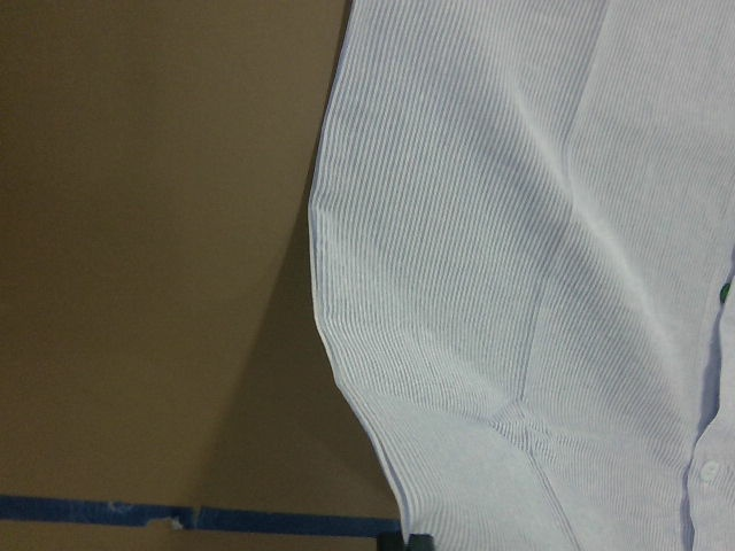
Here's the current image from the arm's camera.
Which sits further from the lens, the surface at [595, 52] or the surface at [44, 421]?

The surface at [595, 52].

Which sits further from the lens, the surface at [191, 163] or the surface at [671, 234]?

The surface at [671, 234].

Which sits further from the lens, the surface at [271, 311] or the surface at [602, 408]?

The surface at [602, 408].

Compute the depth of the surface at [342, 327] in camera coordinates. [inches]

9.3 inches.

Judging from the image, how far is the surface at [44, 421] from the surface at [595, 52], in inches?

11.8 inches.

